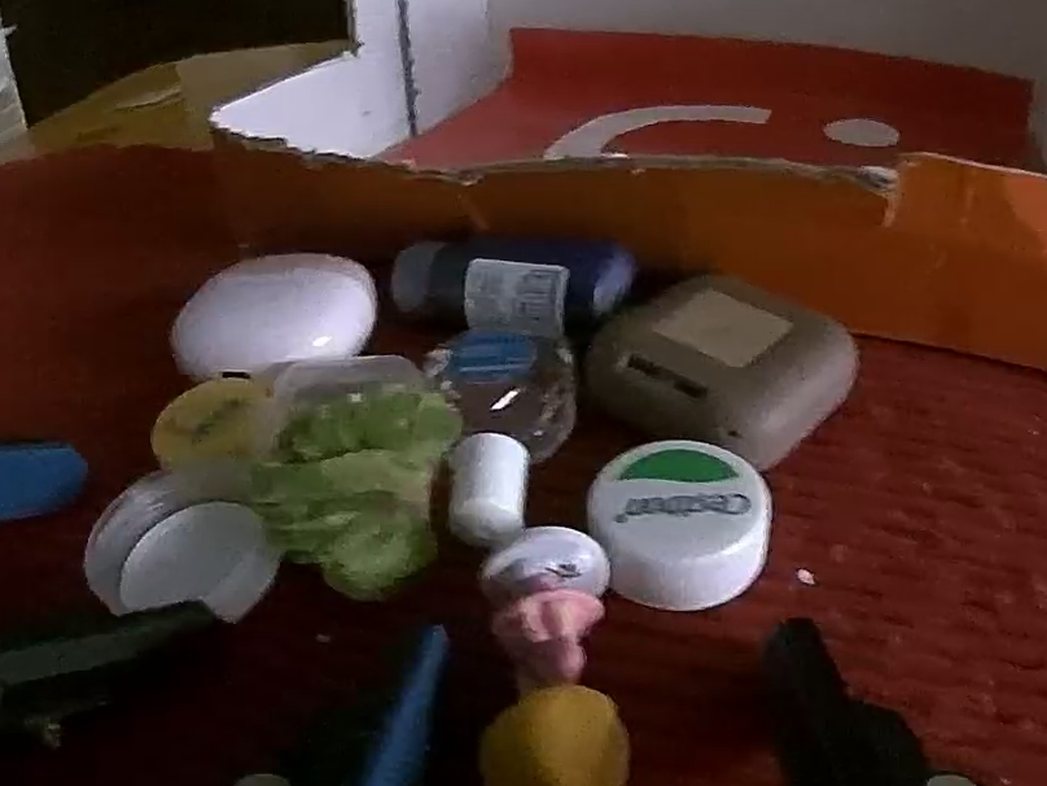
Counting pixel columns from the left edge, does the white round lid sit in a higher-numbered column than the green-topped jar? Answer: no
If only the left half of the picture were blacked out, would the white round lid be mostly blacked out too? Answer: yes
